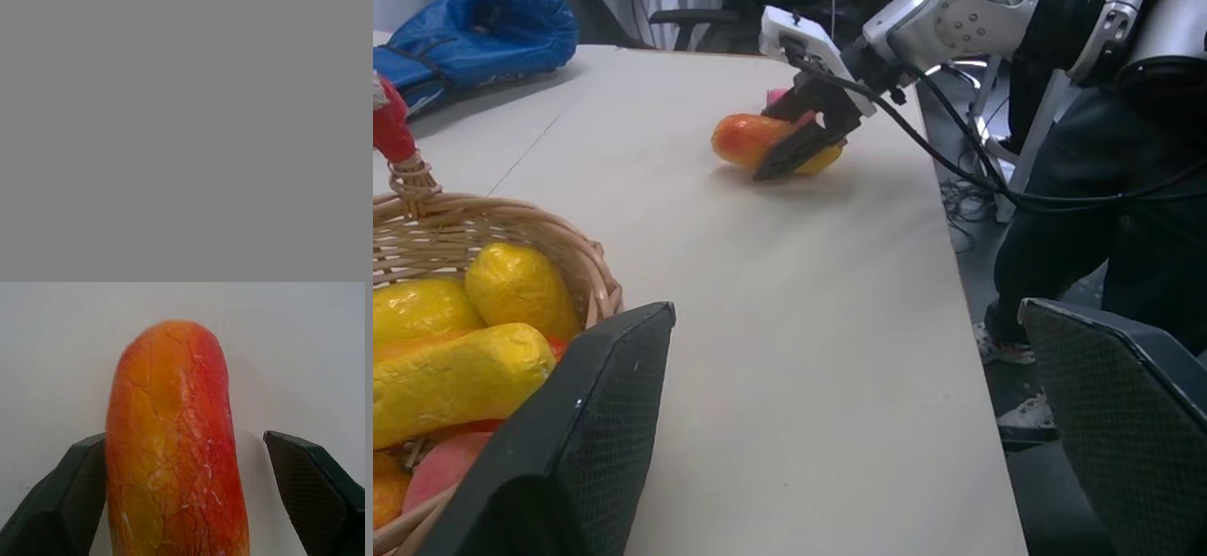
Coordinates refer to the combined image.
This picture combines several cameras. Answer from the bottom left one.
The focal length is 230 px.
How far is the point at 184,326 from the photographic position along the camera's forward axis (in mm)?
76

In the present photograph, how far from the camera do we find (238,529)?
67 mm

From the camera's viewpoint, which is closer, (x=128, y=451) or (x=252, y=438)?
(x=128, y=451)

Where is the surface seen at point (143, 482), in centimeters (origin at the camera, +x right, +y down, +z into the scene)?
(-1.0, 1.7, 6.0)

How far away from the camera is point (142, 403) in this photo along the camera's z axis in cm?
6.6

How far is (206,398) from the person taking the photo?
0.068 metres

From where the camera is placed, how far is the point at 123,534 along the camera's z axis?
0.200ft

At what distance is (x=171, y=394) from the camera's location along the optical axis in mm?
65

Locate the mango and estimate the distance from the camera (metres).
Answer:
[171, 441], 0.062 metres

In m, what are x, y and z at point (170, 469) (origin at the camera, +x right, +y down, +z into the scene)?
(-0.002, 0.014, 0.061)

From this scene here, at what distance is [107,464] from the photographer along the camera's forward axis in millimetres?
67

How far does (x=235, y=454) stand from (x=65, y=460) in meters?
0.052

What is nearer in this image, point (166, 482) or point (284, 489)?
point (166, 482)

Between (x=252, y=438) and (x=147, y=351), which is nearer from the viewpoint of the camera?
(x=147, y=351)

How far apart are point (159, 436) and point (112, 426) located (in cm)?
1.5

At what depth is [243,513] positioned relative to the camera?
0.230ft

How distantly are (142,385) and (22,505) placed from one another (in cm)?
4.5

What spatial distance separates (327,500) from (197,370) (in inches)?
2.04
